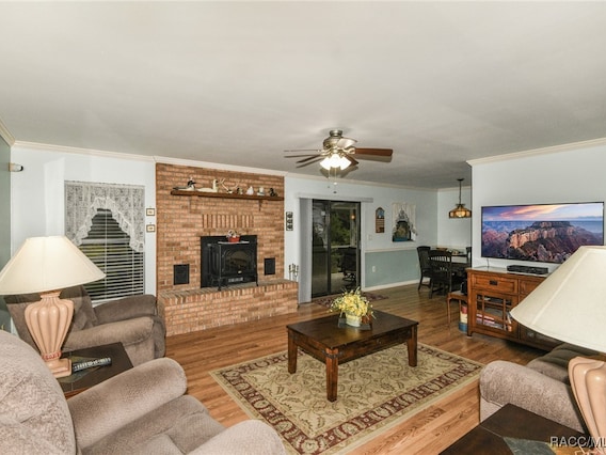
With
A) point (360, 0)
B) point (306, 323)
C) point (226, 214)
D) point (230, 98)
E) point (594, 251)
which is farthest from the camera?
point (226, 214)

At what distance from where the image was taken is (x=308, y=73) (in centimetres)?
201

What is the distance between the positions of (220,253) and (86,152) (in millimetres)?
2113

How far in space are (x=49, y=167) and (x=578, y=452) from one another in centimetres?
496

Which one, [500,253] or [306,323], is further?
[500,253]

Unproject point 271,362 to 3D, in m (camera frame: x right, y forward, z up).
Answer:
(-0.33, 3.30, -1.39)

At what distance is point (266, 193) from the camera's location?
5.37m

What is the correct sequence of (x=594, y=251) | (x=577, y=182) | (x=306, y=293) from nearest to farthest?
(x=594, y=251) < (x=577, y=182) < (x=306, y=293)

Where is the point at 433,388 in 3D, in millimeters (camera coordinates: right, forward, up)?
(1123, 2852, -1389)

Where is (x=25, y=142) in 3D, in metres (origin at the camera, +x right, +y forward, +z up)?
(-3.14, 3.50, 0.96)

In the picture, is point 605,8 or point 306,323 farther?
point 306,323

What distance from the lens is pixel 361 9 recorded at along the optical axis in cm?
141

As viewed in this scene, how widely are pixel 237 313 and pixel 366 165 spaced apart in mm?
2984

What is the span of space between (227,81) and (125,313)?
244 centimetres

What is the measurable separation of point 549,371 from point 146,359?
2906mm

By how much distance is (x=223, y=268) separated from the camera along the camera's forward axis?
15.3 ft

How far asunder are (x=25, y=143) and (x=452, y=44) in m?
4.31

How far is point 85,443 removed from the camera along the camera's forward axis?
1.28 metres

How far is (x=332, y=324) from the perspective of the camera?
123 inches

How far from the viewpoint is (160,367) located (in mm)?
1628

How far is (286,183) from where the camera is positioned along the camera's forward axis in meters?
5.74

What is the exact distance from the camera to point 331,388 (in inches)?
101

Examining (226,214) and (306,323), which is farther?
(226,214)
